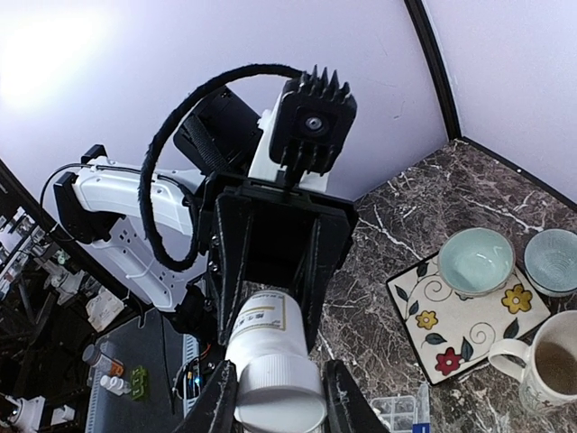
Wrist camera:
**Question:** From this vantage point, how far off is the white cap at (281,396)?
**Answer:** 7.6 cm

